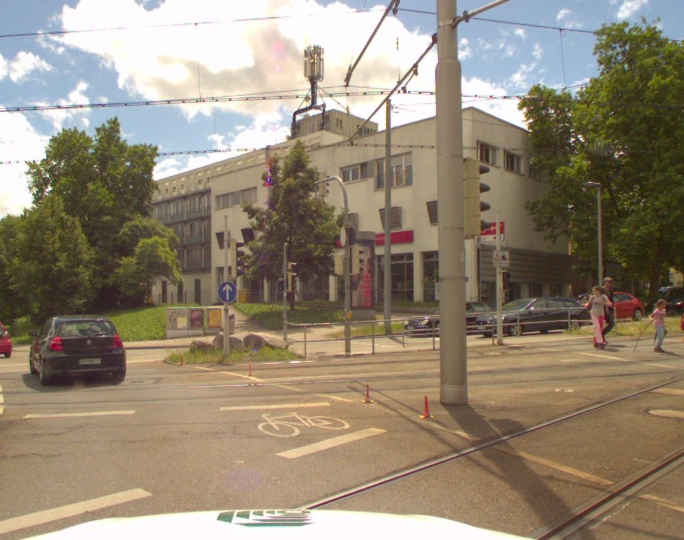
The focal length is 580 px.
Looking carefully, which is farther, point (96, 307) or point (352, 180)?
point (96, 307)

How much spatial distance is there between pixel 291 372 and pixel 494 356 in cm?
528

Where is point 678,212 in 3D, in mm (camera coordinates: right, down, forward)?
(17394, -2961, 33868)

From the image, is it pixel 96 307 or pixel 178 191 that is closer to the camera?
pixel 96 307

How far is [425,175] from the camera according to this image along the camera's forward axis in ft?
129

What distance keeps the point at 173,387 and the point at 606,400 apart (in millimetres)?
7320

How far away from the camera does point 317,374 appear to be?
12167 millimetres

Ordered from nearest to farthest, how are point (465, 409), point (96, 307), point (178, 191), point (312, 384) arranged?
point (465, 409) → point (312, 384) → point (96, 307) → point (178, 191)

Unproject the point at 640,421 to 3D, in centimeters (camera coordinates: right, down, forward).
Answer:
(343, 178, 735)

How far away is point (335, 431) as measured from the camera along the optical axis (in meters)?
6.78

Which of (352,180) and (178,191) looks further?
(178,191)

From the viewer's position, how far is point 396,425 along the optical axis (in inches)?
283

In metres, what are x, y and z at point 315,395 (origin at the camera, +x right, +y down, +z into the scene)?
(-0.52, 2.08, 9.61)

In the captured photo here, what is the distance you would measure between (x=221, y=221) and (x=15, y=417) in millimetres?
46461

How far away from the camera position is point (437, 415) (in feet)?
25.2

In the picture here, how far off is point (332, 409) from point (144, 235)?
46.1 meters

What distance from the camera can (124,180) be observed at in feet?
173

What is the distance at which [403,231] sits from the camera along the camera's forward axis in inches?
1578

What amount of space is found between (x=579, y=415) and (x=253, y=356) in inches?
408

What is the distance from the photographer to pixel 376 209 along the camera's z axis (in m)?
41.9

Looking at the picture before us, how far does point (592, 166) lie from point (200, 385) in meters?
34.8

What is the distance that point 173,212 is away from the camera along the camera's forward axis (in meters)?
72.2

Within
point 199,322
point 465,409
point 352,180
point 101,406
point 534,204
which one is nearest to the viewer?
point 465,409
